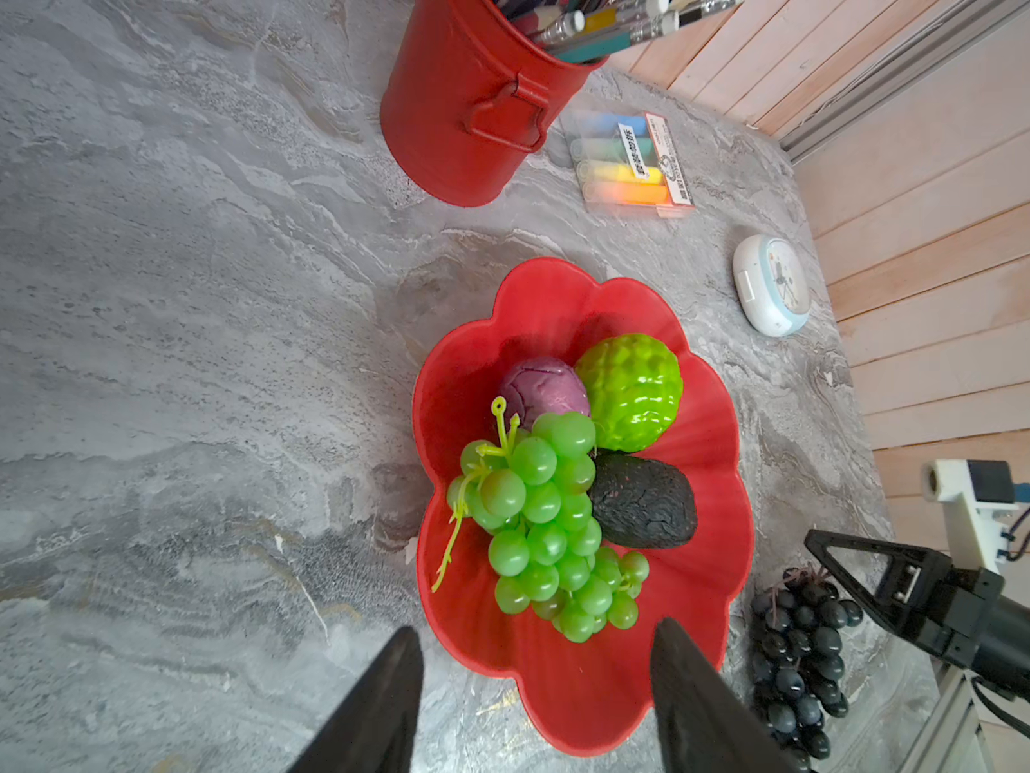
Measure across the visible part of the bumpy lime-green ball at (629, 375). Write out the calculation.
True size ~ 6.5 cm
Edge pixels: (618, 337), (650, 446)
Size in the image = sqrt((650 - 618)**2 + (446 - 337)**2) = 114 px
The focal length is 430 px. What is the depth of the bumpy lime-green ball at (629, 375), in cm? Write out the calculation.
Depth = focal length * true size / size in the image = 430 * 6.5 / 114 = 24.5 cm
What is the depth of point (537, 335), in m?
0.281
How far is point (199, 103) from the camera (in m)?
0.221
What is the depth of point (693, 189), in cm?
46.4
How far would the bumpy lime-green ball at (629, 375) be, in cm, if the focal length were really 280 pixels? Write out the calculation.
Depth = focal length * true size / size in the image = 280 * 6.5 / 114 = 16.0 cm
